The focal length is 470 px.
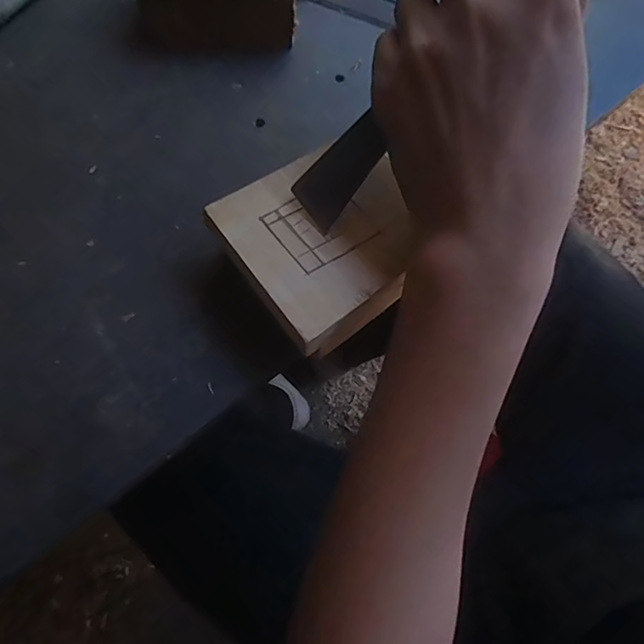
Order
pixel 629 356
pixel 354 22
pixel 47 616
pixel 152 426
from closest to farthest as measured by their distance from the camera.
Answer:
pixel 152 426
pixel 354 22
pixel 629 356
pixel 47 616

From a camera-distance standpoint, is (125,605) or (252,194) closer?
(252,194)

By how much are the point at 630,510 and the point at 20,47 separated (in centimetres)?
53.8

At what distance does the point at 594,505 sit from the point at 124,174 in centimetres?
38.9

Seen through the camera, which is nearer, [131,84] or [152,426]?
[152,426]

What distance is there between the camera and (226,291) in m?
0.243

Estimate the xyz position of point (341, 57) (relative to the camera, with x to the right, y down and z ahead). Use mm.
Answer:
(12, -183, 332)

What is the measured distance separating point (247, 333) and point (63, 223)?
0.125 meters

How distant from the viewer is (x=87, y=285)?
0.242 m

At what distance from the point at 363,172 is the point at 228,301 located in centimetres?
9.3

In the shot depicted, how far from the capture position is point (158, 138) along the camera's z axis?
28.8 cm

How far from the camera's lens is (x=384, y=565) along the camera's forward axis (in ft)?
0.733

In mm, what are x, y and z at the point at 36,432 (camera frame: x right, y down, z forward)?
(-130, 50, 207)

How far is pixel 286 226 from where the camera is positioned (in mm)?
224

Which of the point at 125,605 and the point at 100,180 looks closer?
the point at 100,180

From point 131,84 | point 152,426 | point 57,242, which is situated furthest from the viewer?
point 131,84

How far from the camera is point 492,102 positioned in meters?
0.176

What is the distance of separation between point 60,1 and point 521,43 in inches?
13.47

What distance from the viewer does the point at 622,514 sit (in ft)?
1.154

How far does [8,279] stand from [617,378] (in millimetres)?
451

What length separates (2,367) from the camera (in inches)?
8.65

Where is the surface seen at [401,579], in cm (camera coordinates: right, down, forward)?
(3.6, 12.0, 22.3)

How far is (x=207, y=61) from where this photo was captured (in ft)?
1.046
